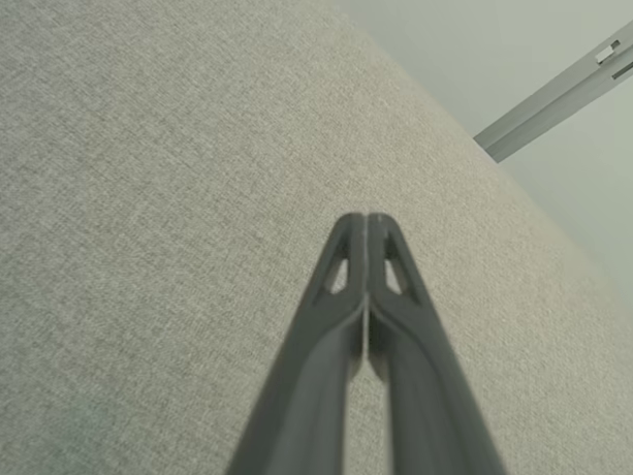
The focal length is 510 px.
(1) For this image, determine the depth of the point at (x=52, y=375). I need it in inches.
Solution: About 6.0 inches.
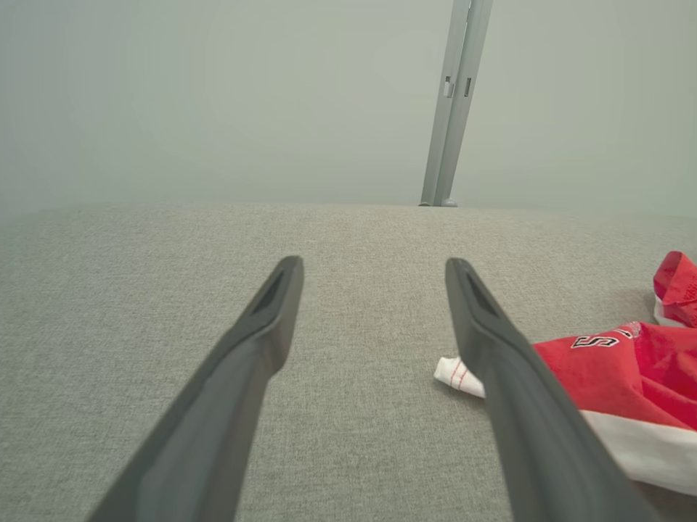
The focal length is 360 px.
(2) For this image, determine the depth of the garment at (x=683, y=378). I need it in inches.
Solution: About 6.7 inches.
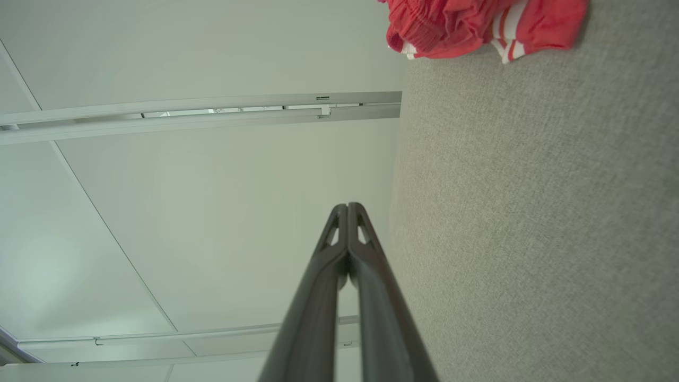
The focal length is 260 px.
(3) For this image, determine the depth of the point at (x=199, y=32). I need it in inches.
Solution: About 24.1 inches.
